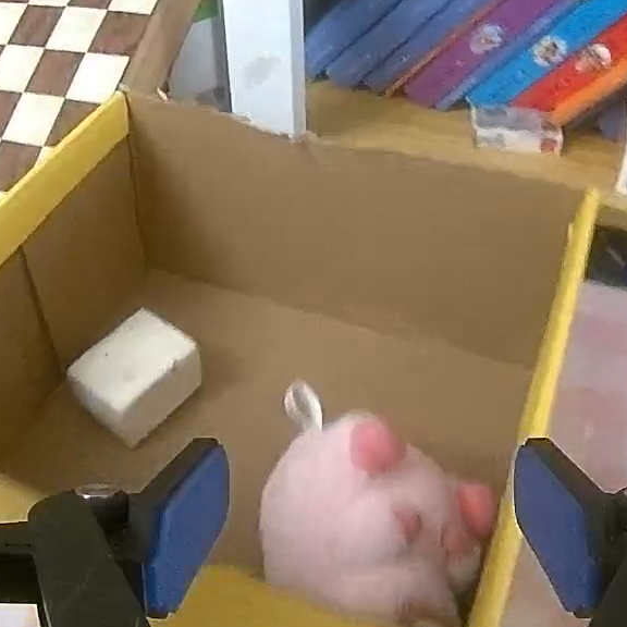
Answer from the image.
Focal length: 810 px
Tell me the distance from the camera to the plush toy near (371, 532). 27.0 cm
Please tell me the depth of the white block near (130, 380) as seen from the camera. 36.5 cm
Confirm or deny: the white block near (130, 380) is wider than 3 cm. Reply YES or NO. YES
